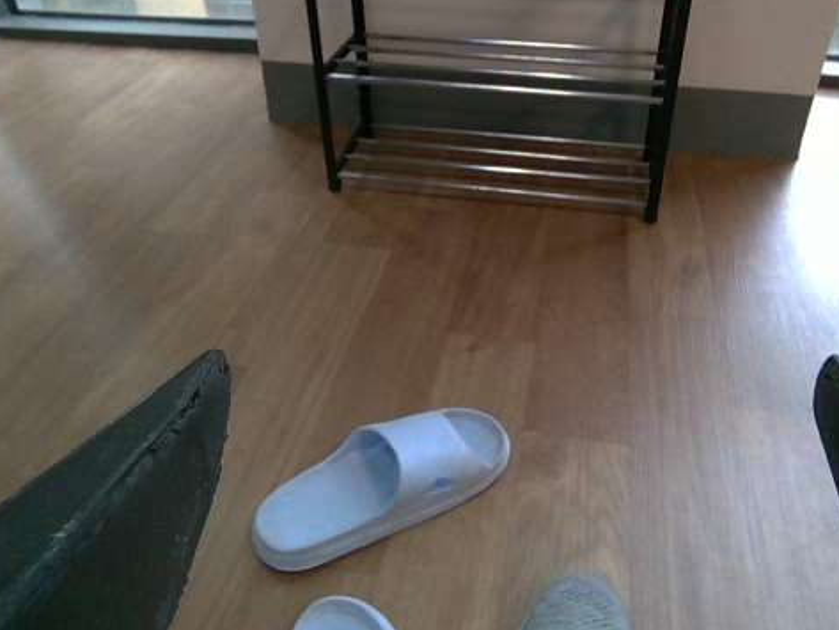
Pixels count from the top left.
A gripper closing on the floor slipper at (399, 472) needs an opening of about 0.10 meters.
In this photo, of the rack at (483, 162) and the floor slipper at (399, 472), the more distant one is the rack.
Based on the photo, the length of the floor slipper at (399, 472) is estimated at 0.25 meters.
